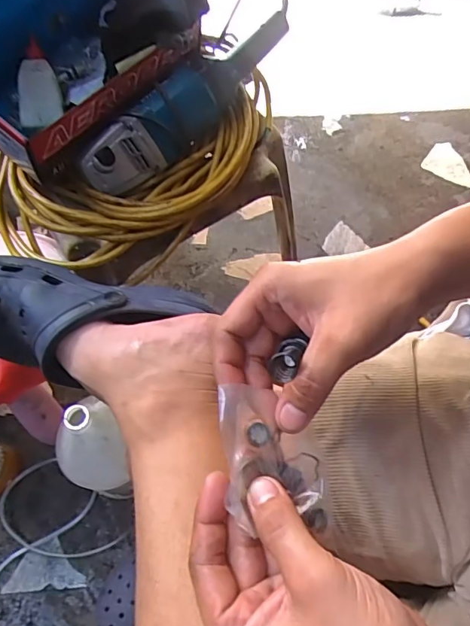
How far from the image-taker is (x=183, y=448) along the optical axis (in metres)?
0.363

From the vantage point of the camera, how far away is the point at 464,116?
1.272 m

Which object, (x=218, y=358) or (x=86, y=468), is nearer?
(x=218, y=358)

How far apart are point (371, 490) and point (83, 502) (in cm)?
71.0

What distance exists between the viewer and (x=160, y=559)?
32.2cm

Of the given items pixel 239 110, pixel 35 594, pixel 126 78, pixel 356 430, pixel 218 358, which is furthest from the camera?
pixel 35 594

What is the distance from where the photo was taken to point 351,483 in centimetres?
36.3

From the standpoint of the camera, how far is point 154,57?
2.249ft

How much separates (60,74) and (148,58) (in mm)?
150

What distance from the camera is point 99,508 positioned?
0.897 meters

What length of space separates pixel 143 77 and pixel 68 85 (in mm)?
127

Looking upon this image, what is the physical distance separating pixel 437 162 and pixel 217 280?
63.0 centimetres

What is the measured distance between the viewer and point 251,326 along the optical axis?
297 millimetres

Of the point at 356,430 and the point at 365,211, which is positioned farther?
the point at 365,211

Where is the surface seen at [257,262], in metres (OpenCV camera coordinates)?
(0.053, -0.119, 1.133)

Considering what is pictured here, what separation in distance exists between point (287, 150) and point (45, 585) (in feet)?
3.743

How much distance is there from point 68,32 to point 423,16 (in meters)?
1.216

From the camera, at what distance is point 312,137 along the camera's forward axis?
51.69 inches

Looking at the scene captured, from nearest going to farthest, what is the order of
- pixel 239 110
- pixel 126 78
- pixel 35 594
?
pixel 126 78 < pixel 239 110 < pixel 35 594

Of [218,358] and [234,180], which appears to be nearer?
[218,358]

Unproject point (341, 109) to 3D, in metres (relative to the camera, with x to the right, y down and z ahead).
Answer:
(0.386, -0.739, 1.765)

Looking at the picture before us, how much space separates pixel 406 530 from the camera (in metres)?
0.351

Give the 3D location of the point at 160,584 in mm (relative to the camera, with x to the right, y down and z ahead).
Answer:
(-49, 180, 315)
